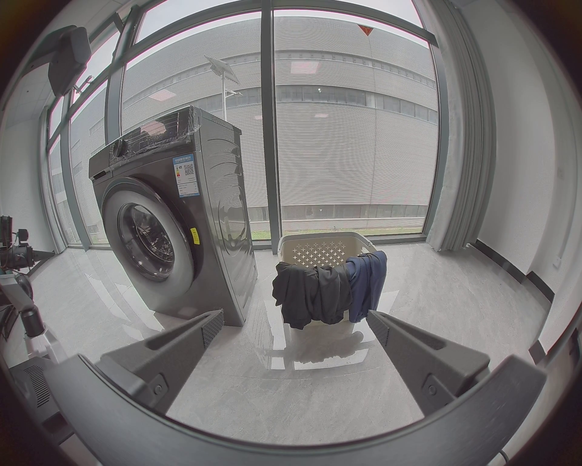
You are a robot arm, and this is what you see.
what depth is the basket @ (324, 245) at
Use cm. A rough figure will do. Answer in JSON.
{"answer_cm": 74}
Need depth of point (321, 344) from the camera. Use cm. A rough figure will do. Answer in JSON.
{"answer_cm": 56}
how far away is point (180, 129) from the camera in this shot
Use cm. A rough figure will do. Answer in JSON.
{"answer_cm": 29}
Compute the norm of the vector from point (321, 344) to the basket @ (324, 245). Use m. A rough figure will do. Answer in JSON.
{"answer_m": 0.44}
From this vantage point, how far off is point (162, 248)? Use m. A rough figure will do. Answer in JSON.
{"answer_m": 0.55}
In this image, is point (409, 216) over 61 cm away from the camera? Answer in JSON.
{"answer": true}
